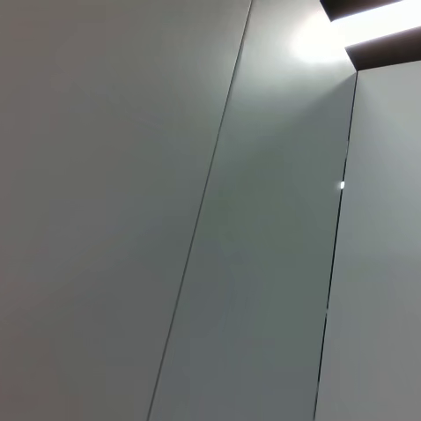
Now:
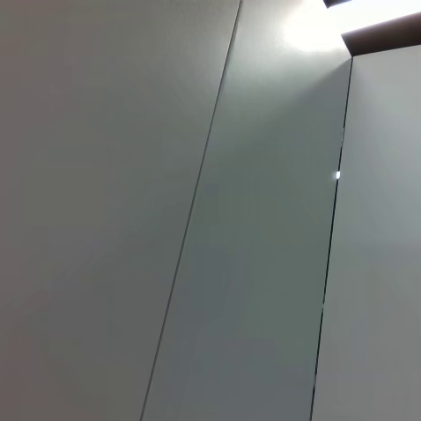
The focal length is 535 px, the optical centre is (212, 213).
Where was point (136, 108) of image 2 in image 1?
[148, 118]
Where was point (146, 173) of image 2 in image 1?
[157, 180]
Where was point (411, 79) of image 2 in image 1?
[415, 93]
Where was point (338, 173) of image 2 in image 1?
[342, 183]
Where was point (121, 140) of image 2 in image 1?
[134, 148]
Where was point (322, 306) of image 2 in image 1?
[326, 311]
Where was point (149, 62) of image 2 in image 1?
[161, 75]
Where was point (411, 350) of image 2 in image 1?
[412, 357]
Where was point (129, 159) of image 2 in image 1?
[141, 166]
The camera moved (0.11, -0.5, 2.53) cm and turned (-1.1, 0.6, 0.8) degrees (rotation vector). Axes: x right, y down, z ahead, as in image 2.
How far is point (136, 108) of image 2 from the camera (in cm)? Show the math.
Same point in image 1: (148, 118)
Lens distortion: small
Without the rotation = (148, 118) rotated by (1.1, -0.6, -0.8) degrees = (141, 108)
Shift in x = 141 - 136 = 5 px, too small to triangulate
Depth by eye ≈ 55.5 cm
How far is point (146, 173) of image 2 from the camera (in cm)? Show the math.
Same point in image 1: (157, 180)
Lens distortion: small
Without the rotation = (157, 180) rotated by (1.1, -0.6, -0.8) degrees = (151, 170)
Shift in x = 151 - 146 = 5 px, too small to triangulate
Depth by eye ≈ 56.1 cm
